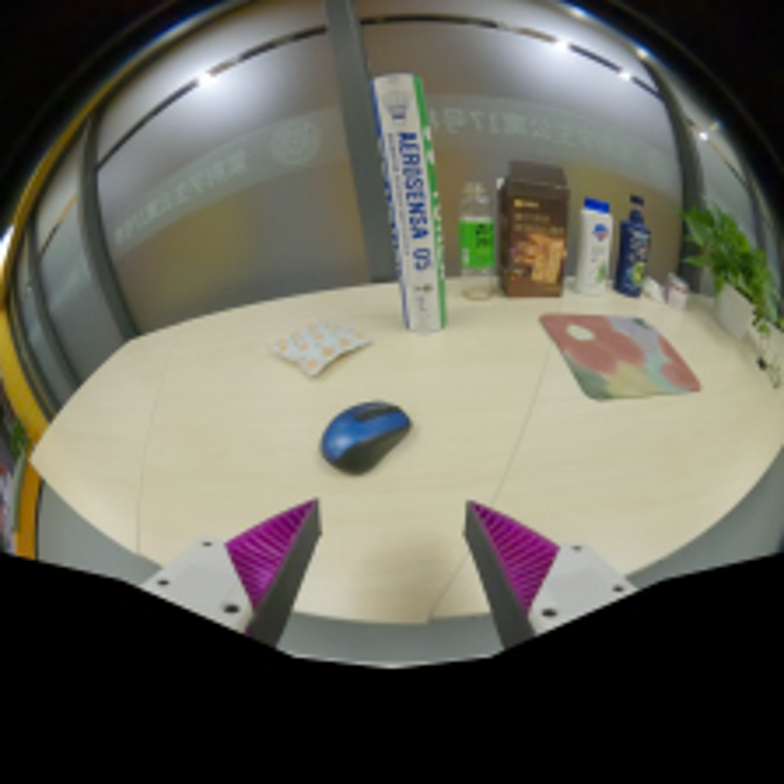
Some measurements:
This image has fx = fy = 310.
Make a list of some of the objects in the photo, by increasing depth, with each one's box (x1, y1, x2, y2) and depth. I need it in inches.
1. blue computer mouse: [322, 402, 413, 476]; 10.6 in
2. colorful mouse pad: [539, 315, 700, 399]; 13.9 in
3. brown box: [497, 161, 570, 298]; 15.1 in
4. white bottle: [574, 200, 612, 294]; 15.8 in
5. white tissue packet: [270, 322, 371, 378]; 16.2 in
6. clear bottle: [458, 182, 497, 301]; 18.1 in

